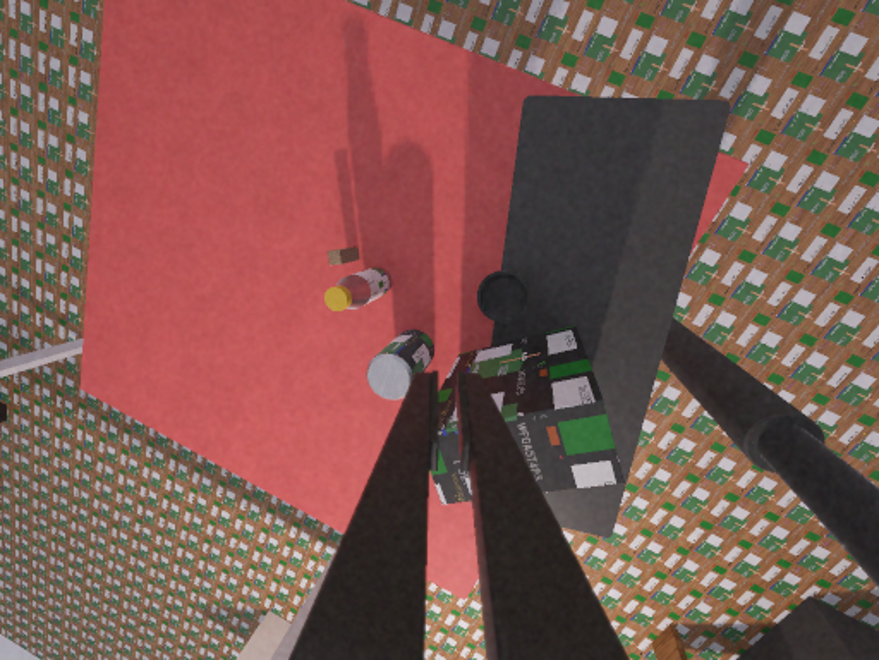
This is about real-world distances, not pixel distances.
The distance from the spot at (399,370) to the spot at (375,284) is 5 inches.
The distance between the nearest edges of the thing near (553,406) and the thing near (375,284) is 6 inches.
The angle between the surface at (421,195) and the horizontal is 0 degrees.
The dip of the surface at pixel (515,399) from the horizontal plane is 90 degrees.
